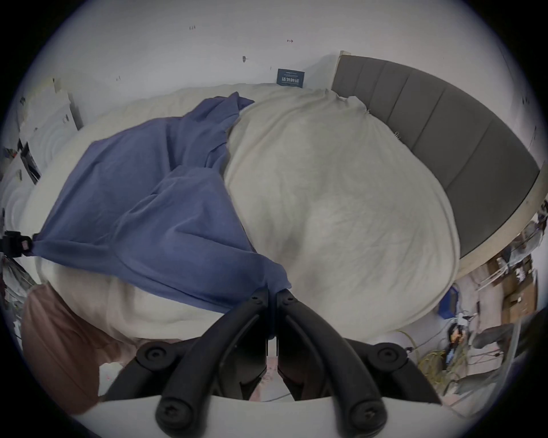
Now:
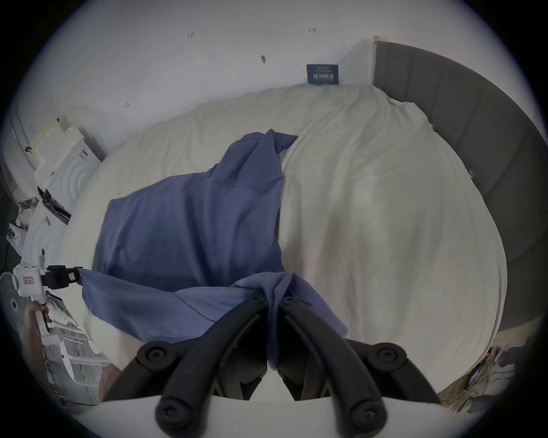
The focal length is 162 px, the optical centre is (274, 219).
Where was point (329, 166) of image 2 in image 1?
[273, 114]
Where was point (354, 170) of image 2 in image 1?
[291, 117]
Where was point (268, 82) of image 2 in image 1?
[243, 78]
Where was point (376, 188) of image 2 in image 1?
[305, 126]
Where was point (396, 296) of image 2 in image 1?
[320, 173]
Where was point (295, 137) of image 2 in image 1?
[253, 101]
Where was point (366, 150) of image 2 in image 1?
[303, 111]
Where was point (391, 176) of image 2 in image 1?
[320, 123]
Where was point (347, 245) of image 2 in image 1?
[278, 145]
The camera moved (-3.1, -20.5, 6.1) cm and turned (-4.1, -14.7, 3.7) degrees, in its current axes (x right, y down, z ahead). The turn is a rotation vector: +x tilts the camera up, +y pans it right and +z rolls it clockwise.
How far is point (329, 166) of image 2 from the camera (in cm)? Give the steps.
Same point in image 1: (273, 114)
Lens distortion: too large to triangulate
Depth ≈ 27.9 cm
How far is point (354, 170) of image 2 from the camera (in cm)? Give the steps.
Same point in image 1: (291, 117)
Lens distortion: too large to triangulate
Depth ≈ 26.6 cm
